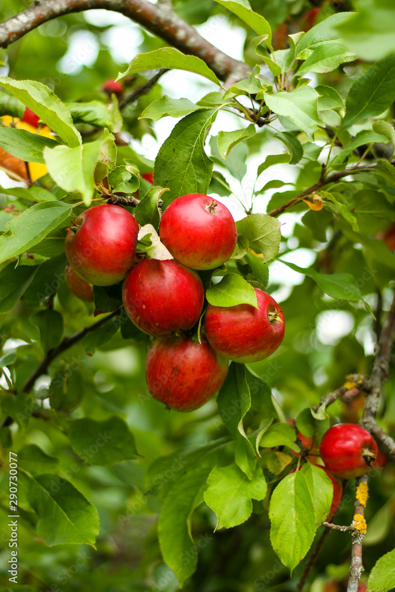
- What's your best estimate of how long the green leaf at (x=180, y=523) is (mm)?
= 104
- How wide does the red apple at (x=102, y=244) measure (mm)?
= 63
- The green leaf at (x=180, y=523) — depth (mm)?
= 662
